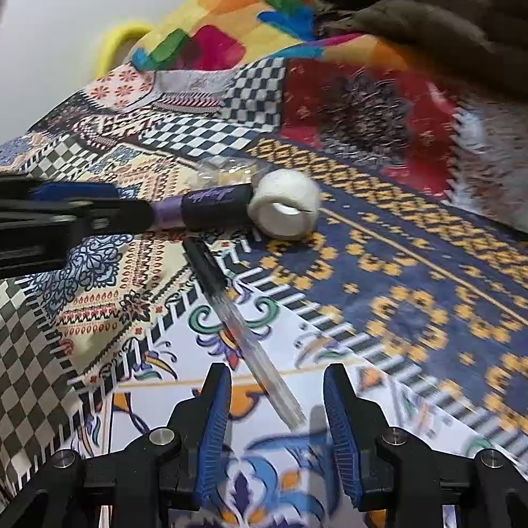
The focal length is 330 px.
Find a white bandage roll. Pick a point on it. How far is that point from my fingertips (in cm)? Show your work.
Where the fingertips would meet: at (275, 383), depth ≈ 12.9 cm
White bandage roll: at (287, 200), depth ≈ 16.9 cm
Ahead = object depth − fingertip depth = 16.9 − 12.9 = 4.0 cm
Right of the fingertips ≈ 0.6 cm
Down from the fingertips ≈ -8.5 cm
Total distance = √(ahead² + right² + down²) = √(4.0² + 0.6² + (-8.5)²) = 9.4 cm
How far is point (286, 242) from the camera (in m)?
0.20
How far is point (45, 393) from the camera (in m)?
0.16
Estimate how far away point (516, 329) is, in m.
0.14
